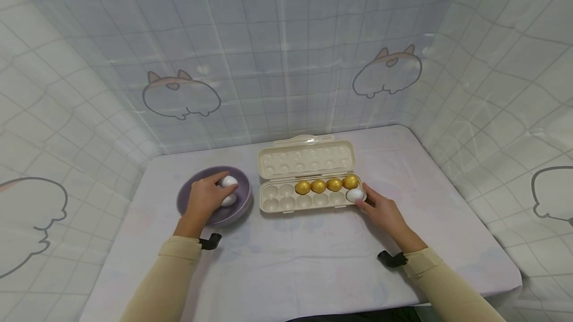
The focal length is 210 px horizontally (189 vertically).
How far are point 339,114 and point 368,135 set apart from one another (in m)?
0.155

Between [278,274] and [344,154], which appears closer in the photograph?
[278,274]

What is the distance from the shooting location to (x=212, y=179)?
0.509 metres

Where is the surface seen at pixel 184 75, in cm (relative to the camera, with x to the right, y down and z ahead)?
(-29.1, -24.9, 54.8)

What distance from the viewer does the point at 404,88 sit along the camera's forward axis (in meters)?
0.674

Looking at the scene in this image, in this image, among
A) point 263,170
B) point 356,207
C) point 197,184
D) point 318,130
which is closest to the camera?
point 197,184

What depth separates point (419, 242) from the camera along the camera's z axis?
448 millimetres

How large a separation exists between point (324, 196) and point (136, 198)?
0.606 metres

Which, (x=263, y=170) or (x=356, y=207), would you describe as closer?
(x=356, y=207)

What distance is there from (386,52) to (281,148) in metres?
0.412

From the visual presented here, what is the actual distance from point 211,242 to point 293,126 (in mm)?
482

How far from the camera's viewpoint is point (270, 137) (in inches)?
31.34

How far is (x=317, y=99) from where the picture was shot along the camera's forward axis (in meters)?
0.668

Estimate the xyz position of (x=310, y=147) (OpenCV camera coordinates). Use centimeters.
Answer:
(5.0, -5.0, 66.3)

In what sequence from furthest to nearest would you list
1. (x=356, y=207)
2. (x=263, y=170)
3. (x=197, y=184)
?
(x=263, y=170) > (x=356, y=207) > (x=197, y=184)

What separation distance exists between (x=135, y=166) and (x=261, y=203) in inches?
19.81

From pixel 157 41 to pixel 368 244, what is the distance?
744 millimetres

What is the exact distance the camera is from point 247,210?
0.607 meters

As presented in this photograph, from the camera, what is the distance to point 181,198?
557 mm

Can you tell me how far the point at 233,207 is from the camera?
0.605 m

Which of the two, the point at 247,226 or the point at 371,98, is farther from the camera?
the point at 371,98

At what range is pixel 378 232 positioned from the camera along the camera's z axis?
510 mm

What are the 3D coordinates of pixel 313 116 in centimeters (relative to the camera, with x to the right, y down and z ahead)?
(6.7, -17.3, 72.2)
